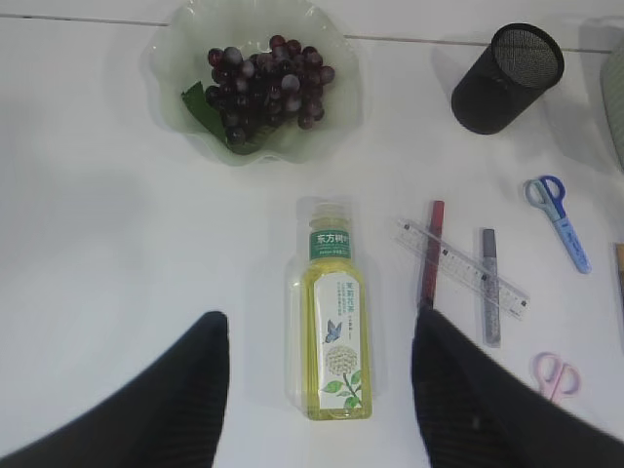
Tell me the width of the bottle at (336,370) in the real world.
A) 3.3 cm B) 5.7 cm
B) 5.7 cm
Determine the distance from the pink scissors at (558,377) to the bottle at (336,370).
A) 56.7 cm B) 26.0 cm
B) 26.0 cm
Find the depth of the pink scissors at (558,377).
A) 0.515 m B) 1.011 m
A) 0.515 m
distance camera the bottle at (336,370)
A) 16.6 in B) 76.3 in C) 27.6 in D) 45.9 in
A) 16.6 in
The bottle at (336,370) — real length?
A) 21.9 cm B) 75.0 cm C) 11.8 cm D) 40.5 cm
A) 21.9 cm
